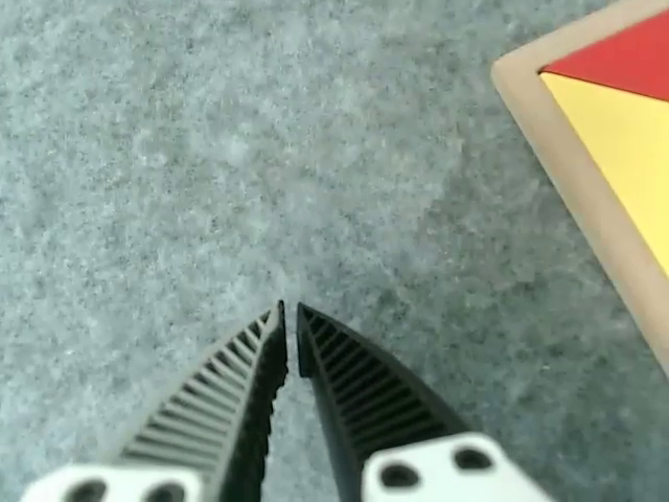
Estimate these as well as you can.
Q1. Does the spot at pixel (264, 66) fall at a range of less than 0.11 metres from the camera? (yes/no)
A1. No.

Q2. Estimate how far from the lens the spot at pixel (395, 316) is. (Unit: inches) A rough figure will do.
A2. 5

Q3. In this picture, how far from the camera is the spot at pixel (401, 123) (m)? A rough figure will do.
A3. 0.15

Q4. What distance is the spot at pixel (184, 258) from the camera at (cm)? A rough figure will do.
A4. 15

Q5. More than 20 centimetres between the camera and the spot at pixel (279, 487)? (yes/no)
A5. No.

